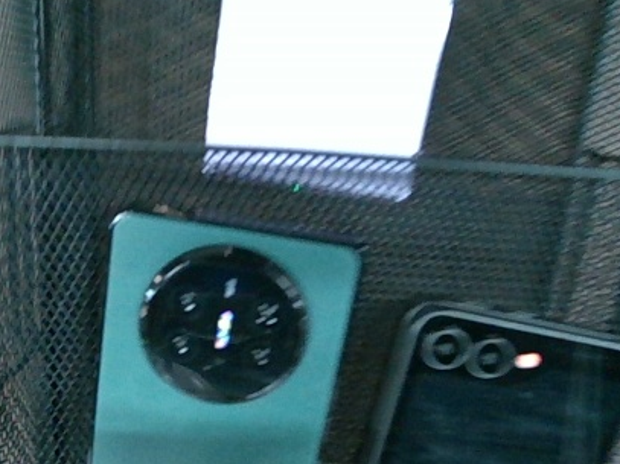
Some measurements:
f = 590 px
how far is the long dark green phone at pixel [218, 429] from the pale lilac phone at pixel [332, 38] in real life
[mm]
132
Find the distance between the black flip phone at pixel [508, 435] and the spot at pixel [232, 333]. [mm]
88
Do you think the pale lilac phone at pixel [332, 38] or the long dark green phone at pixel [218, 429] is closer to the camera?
long dark green phone
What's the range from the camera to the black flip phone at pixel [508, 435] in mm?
177
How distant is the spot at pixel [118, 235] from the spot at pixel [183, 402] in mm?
53
